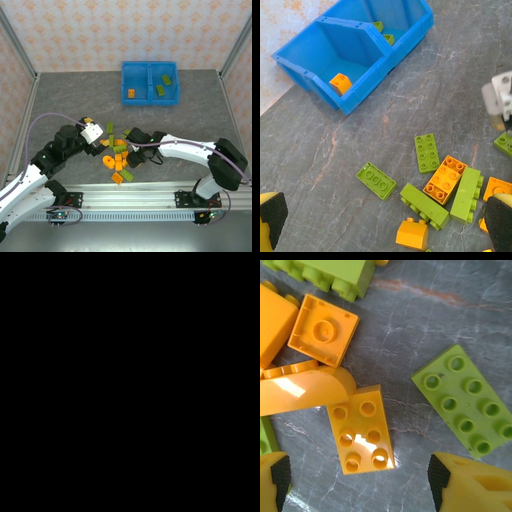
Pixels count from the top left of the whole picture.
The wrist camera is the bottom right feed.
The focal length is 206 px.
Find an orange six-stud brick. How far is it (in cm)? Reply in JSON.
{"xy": [360, 431], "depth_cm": 11.7}
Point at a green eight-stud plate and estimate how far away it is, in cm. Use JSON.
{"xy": [466, 398], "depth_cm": 11.6}
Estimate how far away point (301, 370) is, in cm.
10.8
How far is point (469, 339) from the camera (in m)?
0.119
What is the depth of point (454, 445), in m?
0.131
